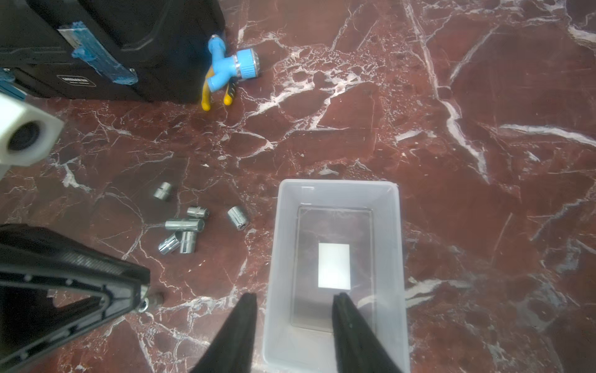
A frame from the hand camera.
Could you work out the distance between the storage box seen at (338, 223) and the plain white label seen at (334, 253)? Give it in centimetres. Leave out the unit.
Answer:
3.3
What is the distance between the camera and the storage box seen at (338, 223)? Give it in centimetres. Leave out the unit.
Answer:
25.6
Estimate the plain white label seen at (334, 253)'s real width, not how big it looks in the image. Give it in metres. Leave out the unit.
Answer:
0.035
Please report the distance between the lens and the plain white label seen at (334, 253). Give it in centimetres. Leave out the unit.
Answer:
24.6
